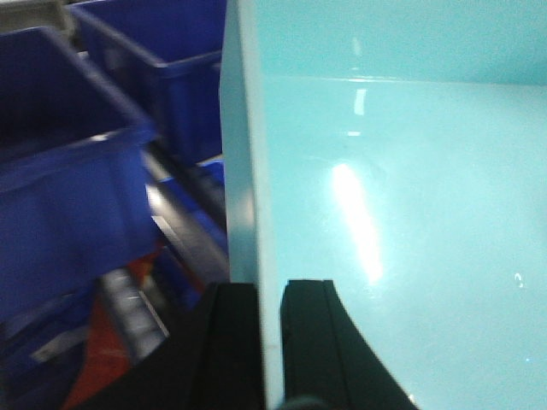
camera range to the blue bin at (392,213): 0.226 metres
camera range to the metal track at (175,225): 0.574 metres
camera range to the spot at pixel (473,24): 0.233 metres
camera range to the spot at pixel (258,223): 0.112 metres
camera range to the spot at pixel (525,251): 0.224 metres
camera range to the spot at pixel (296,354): 0.081 metres
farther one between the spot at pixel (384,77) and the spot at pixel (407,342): the spot at pixel (384,77)
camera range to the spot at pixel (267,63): 0.248 metres
